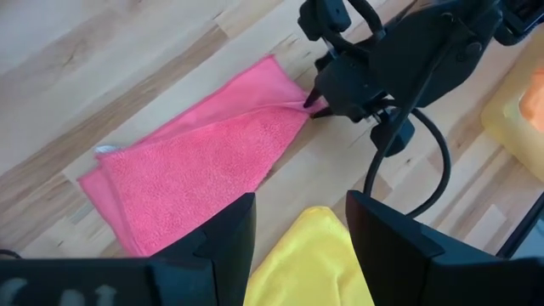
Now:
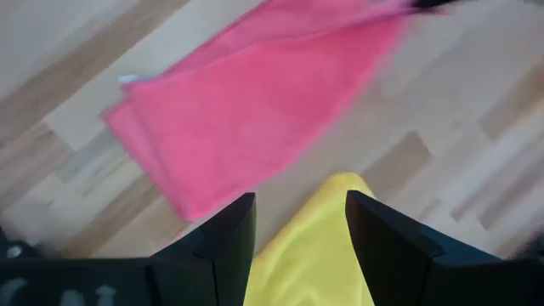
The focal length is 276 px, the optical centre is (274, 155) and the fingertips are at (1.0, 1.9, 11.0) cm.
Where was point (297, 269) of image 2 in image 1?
[281, 294]
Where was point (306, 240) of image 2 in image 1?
[286, 269]
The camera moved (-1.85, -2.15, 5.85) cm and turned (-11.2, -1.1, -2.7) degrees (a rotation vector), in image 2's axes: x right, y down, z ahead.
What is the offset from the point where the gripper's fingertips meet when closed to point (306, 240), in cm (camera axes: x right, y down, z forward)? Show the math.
Match in image 1: (286, 269)
Lens distortion: small
Corrected for the turn = (286, 269) rotated by (11.2, 1.1, 2.7) degrees = (287, 210)
Parallax in y = 210 - 240 = -30 px
Pixels from centre = 210 - 155 = 55 px
Depth = (focal length × move down - pixels from centre × move ahead) / parallax = (276 × (-2.15) - 55 × 5.85) / (-30) = (-593.4 - 321.75) / (-30) = -915.15 / (-30) = 30.5 cm
Right of the camera = (x - centre x) × depth / focal length = (306 - 274) × 30.5 / 276 = 3.5 cm
Down from the camera = (y - centre y) × depth / focal length = (240 - 155) × 30.5 / 276 = 9.4 cm
From the fingertips = (right, down, depth) - fingertips = (3.5, 9.4, 30.5) - (1.0, 1.9, 11.0) = (2.5, 7.5, 19.5) cm
Between the fingers? no
